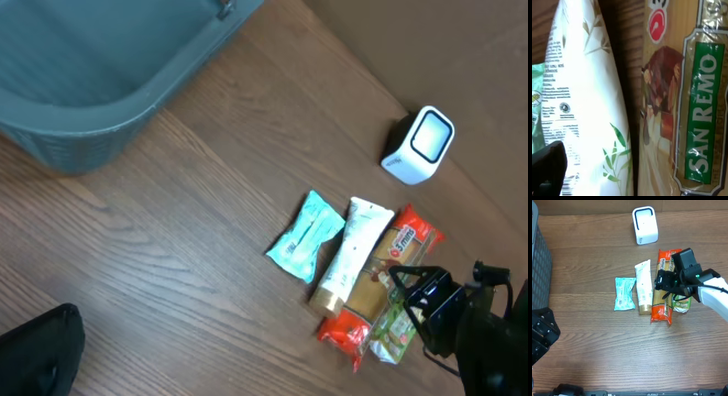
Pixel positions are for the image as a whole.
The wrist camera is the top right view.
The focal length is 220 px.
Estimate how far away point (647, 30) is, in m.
0.131
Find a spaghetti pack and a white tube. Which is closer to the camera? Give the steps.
Spaghetti pack: at (706, 74), depth ≈ 10.0 cm
White tube: at (587, 88), depth ≈ 14.6 cm
Comparison: 10.0 < 14.6
Closer: spaghetti pack
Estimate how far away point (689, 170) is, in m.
0.106
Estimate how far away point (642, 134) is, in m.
0.136
